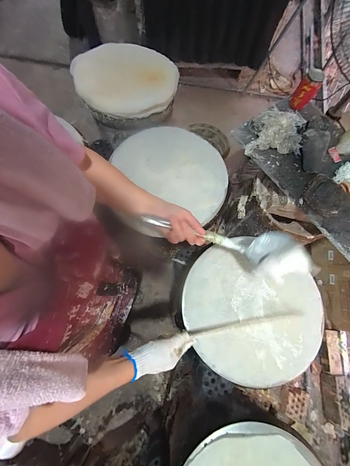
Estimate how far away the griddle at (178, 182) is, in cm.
70.3
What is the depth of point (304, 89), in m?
0.723
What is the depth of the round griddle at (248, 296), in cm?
59.7
